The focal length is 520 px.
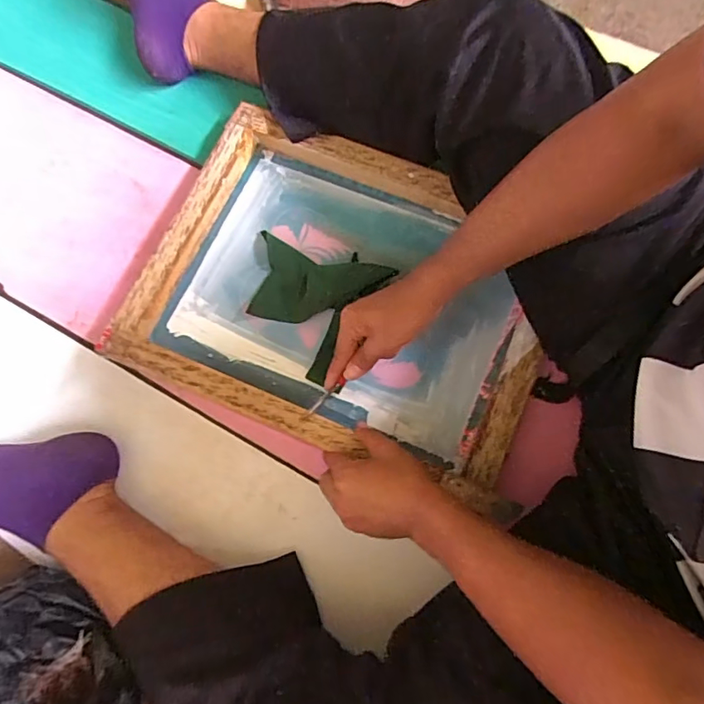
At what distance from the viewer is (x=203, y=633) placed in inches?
18.74

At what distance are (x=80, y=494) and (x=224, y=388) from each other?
0.184 metres

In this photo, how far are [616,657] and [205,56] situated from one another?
76.7 centimetres

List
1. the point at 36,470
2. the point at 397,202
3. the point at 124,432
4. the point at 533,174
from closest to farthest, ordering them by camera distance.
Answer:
the point at 533,174
the point at 36,470
the point at 124,432
the point at 397,202

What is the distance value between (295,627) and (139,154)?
610 millimetres

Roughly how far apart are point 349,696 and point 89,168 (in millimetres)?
690

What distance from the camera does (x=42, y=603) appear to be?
1.749 ft

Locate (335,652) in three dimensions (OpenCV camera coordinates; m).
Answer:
(-0.015, 0.273, 0.476)

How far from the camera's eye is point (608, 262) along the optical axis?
0.499 meters

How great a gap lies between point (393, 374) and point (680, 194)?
33.3cm

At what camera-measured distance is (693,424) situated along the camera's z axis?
368 mm

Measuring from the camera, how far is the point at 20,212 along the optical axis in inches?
27.35

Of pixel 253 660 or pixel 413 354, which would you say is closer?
pixel 253 660

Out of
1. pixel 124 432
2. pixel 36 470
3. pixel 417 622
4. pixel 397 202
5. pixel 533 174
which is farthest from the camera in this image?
pixel 397 202

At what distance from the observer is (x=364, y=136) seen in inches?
25.99

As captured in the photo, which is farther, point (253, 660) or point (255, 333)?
point (255, 333)

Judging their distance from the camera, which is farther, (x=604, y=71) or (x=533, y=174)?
(x=604, y=71)

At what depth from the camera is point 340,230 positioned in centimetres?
67.0

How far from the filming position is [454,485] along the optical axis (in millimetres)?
548

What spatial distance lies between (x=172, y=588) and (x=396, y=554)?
223 mm

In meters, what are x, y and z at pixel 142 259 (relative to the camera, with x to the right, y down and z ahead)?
(-0.267, -0.118, 0.667)

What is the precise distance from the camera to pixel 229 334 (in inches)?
25.21

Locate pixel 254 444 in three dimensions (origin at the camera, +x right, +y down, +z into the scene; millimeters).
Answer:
(-113, 108, 609)
